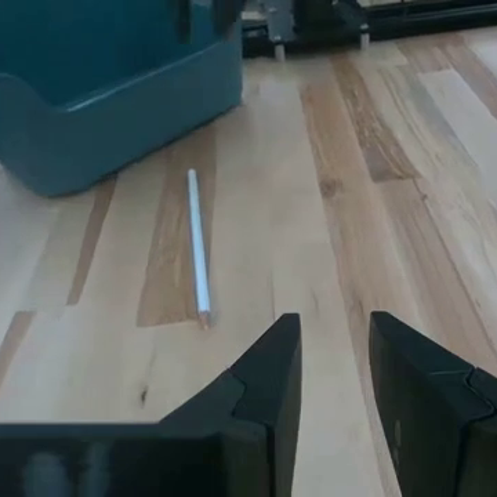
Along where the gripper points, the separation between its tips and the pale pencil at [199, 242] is 220 mm.
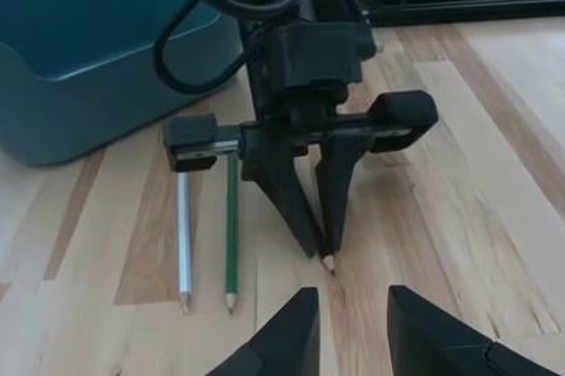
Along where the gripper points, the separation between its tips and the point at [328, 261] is 176 mm.
